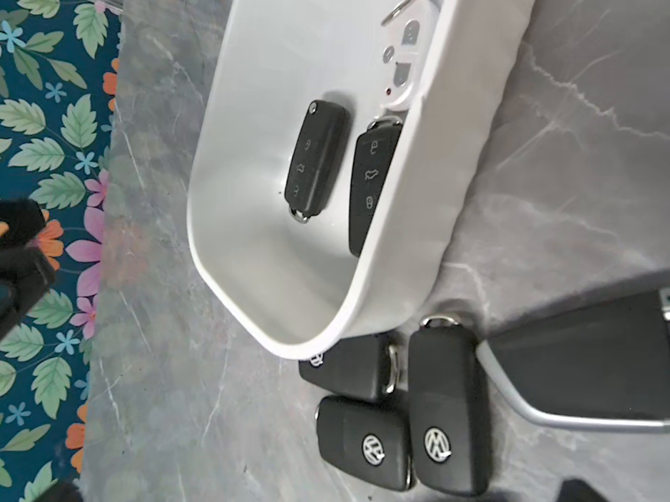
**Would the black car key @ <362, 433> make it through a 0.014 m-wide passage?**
No

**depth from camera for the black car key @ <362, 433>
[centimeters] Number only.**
23.0

